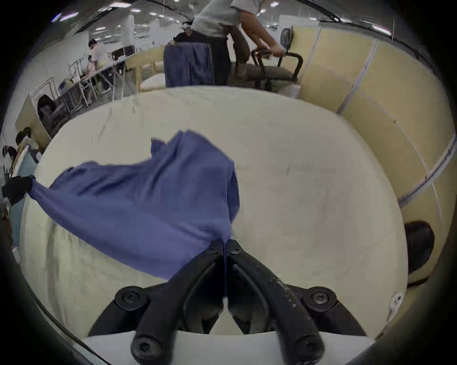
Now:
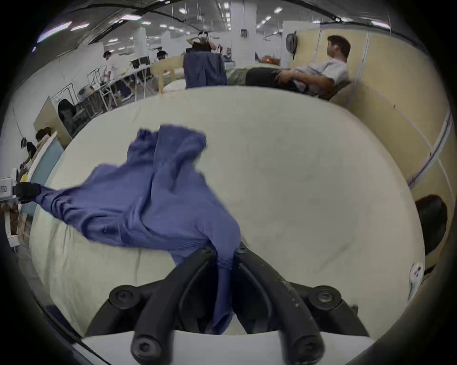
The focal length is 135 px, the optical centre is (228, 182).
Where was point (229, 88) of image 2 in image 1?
[217, 89]
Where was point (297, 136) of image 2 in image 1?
[305, 178]
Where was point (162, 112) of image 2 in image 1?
[129, 129]
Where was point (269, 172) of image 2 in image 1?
[271, 250]
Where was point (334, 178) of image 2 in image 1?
[339, 239]
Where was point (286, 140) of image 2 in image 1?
[292, 188]
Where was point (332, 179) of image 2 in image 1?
[337, 242]
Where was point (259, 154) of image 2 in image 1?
[260, 221]
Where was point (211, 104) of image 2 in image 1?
[193, 118]
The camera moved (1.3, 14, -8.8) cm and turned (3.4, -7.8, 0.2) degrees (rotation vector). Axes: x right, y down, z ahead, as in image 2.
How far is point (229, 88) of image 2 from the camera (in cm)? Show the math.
Match in image 1: (217, 89)
Lens distortion: too large to triangulate
Estimated depth ~ 60.8 cm
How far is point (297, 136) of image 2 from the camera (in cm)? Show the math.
Match in image 1: (305, 178)
Lens distortion: too large to triangulate
Estimated depth ~ 34.0 cm
